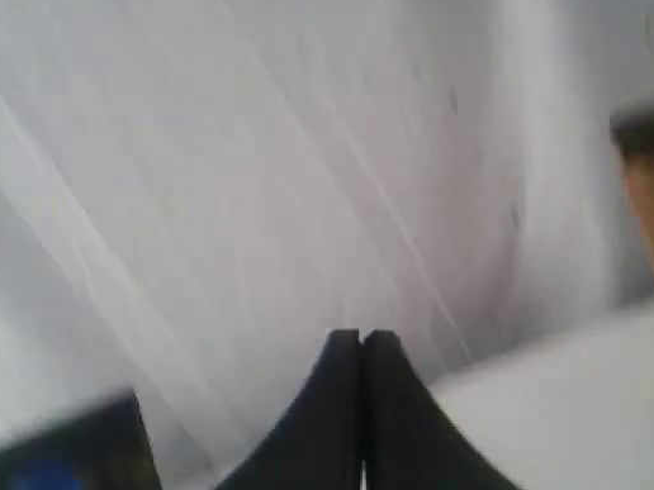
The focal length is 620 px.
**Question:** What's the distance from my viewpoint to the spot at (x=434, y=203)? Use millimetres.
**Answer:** Looks like 576 millimetres.

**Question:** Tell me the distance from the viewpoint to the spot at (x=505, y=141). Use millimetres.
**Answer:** 550 millimetres, roughly.

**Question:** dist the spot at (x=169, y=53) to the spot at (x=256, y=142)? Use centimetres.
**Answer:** About 10.5 centimetres.

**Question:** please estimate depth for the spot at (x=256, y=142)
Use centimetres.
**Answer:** The camera is 56.4 centimetres from the spot at (x=256, y=142).

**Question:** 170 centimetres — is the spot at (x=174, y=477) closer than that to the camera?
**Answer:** yes

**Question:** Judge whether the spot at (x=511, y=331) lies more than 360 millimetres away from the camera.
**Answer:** yes

